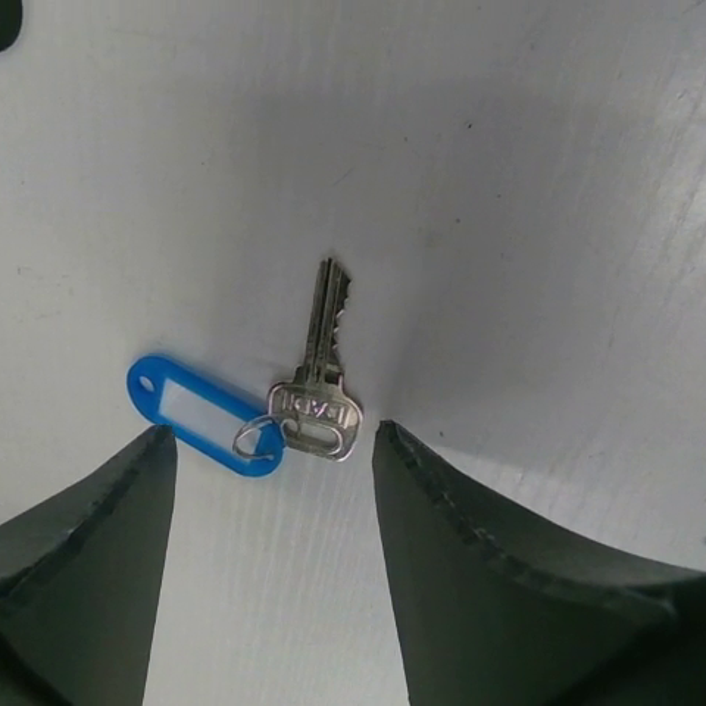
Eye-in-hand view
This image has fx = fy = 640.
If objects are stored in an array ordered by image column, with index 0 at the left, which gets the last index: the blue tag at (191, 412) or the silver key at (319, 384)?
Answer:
The silver key.
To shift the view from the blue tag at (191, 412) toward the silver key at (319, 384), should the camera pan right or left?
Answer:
Right.
